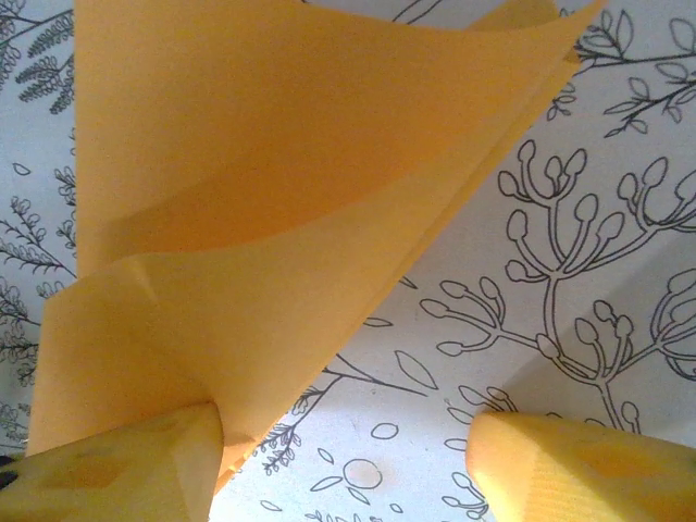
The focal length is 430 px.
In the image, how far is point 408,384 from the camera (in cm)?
8.9

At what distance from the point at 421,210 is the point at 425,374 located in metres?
0.03

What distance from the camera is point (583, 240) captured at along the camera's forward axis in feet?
0.24

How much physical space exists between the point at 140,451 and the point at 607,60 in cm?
9.7

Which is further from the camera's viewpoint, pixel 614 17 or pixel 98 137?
pixel 98 137

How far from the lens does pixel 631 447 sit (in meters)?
0.07

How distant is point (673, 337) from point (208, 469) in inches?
3.61

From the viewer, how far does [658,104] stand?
0.214 ft

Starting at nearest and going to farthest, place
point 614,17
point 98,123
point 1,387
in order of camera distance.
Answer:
point 614,17 < point 98,123 < point 1,387

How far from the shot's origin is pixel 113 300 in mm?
91

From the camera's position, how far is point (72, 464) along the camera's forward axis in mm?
67

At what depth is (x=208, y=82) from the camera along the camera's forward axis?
7.7 cm

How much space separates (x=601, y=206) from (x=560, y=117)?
0.02 metres

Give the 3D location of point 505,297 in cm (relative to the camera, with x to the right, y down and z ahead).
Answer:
(2.9, 0.7, 7.9)

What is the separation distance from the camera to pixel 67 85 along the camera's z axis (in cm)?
8.4

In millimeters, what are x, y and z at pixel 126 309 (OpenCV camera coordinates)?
(-48, 10, 90)

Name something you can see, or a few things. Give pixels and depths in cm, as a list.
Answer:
- paper [272,218]: 8.1 cm
